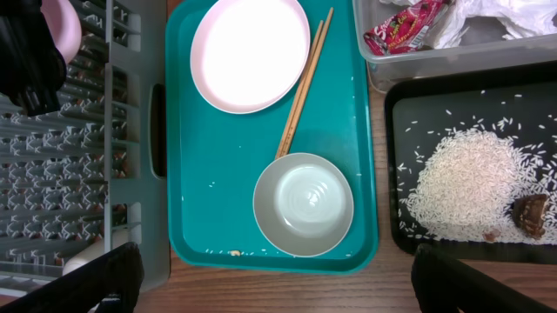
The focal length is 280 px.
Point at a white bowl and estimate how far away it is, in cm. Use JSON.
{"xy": [302, 194], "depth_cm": 37.0}
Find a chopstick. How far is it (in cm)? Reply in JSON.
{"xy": [308, 73], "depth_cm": 37.9}
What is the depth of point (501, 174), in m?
0.30
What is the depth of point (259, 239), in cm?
39.2
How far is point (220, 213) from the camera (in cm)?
41.6
